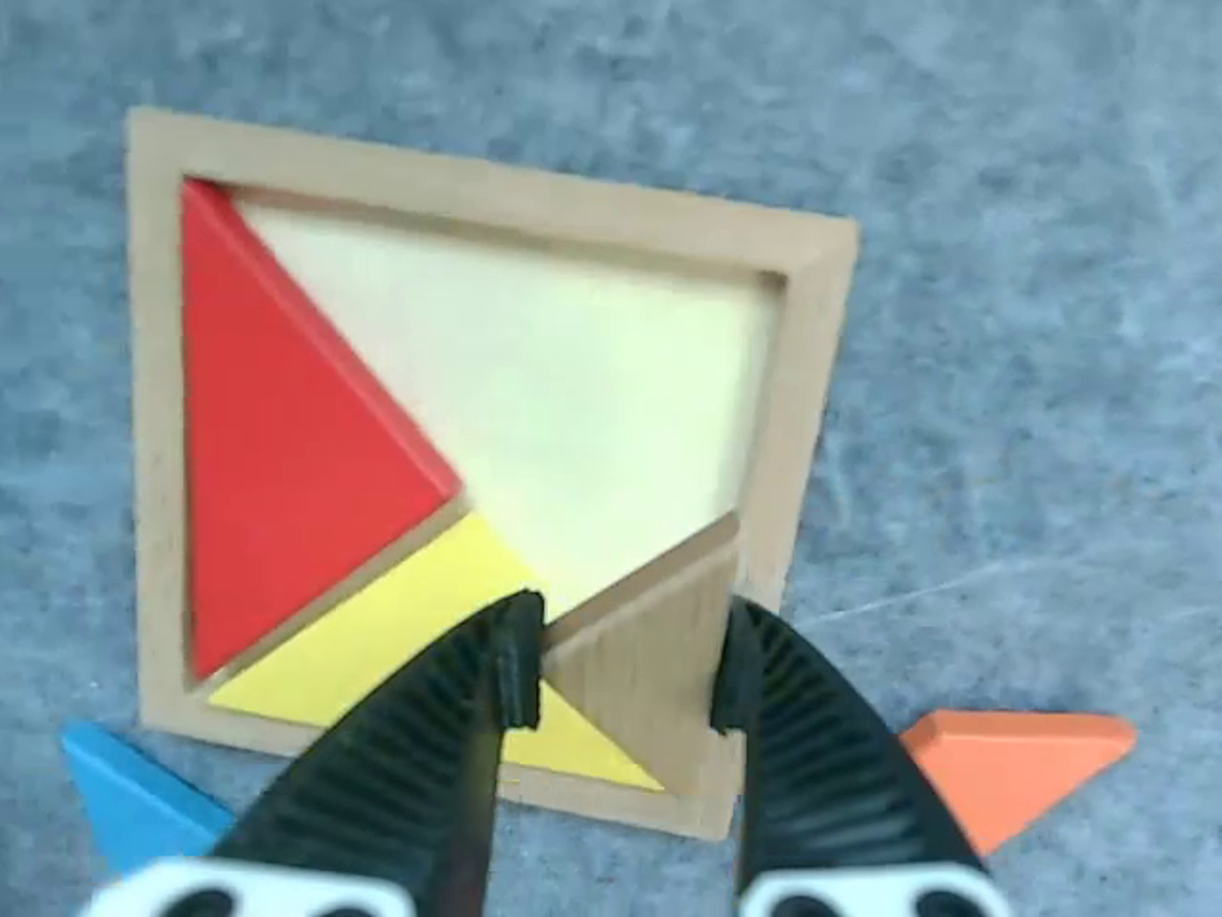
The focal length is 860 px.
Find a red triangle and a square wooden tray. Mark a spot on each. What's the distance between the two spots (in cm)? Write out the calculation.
Red triangle: pixel (289, 440), depth ≈ 15.2 cm
Square wooden tray: pixel (480, 191), depth ≈ 14.0 cm
Offset across the image ≈ 5.4 cm
Depth offset = 15.2 - 14.0 = 1.2 cm
Total distance = sqrt(offset across the image^2 + depth offset^2) = sqrt(5.4^2 + 1.2^2) = 5.5 cm
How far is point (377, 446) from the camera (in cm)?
15.0
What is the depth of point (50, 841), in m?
0.19
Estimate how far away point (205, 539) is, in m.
0.16
